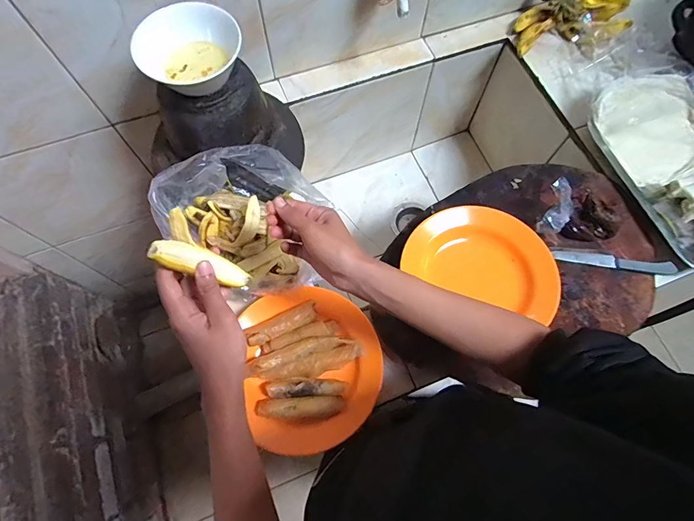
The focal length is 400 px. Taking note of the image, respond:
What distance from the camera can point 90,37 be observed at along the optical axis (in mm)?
550

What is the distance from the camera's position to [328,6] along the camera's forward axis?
641mm

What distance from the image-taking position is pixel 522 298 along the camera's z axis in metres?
0.563

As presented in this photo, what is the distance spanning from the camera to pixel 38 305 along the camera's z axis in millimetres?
925

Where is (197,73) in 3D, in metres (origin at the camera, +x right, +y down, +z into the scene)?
(-0.195, -0.243, 0.513)

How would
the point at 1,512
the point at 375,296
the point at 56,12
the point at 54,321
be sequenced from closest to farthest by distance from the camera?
the point at 375,296 < the point at 56,12 < the point at 1,512 < the point at 54,321

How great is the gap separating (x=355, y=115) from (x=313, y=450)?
0.637 meters

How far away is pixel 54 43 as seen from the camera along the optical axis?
542 millimetres

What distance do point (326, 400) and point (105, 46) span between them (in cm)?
58.8

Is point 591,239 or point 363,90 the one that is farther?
point 363,90

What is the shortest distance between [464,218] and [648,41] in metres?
0.539

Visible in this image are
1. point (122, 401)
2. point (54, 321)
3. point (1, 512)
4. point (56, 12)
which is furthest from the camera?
point (122, 401)

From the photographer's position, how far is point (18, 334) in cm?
86.2

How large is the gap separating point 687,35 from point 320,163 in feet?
2.394

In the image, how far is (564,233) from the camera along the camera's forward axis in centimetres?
59.5

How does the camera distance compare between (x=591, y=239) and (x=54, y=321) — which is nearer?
(x=591, y=239)

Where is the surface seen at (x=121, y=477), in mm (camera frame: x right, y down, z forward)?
(-575, 553, 1009)

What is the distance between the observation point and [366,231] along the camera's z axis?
37.21 inches

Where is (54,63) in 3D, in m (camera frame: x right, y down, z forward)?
(-0.418, -0.281, 0.564)

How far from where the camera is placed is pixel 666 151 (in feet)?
2.193

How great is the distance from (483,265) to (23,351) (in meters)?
0.962

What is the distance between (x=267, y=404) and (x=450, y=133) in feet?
2.625

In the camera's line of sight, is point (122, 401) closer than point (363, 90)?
No
